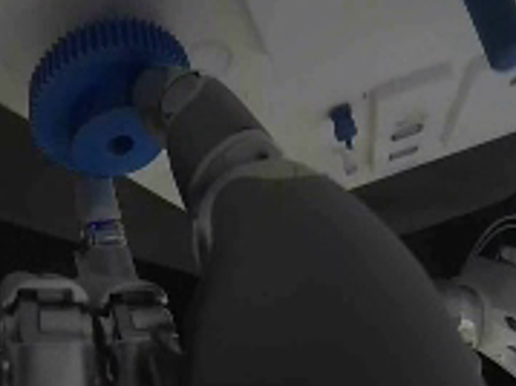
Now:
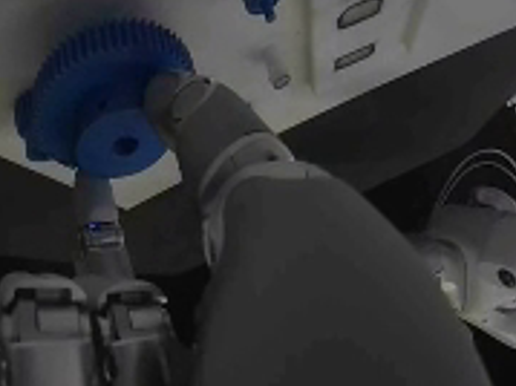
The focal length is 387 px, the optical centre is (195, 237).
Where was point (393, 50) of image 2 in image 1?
[432, 147]
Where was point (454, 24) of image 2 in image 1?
[479, 130]
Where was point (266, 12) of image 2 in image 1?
[347, 146]
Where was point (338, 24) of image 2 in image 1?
[392, 138]
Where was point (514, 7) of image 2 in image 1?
out of view
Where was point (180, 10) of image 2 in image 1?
[294, 132]
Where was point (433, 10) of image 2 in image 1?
[461, 125]
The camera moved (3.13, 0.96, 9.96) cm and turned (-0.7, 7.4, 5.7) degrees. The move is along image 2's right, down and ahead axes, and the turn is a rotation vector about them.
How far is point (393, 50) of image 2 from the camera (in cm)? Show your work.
Match in image 1: (432, 147)
Lens distortion: too large to triangulate
Estimated depth ≈ 20.6 cm
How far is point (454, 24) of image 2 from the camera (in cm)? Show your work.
Match in image 1: (479, 130)
Lens distortion: too large to triangulate
Estimated depth ≈ 19.5 cm
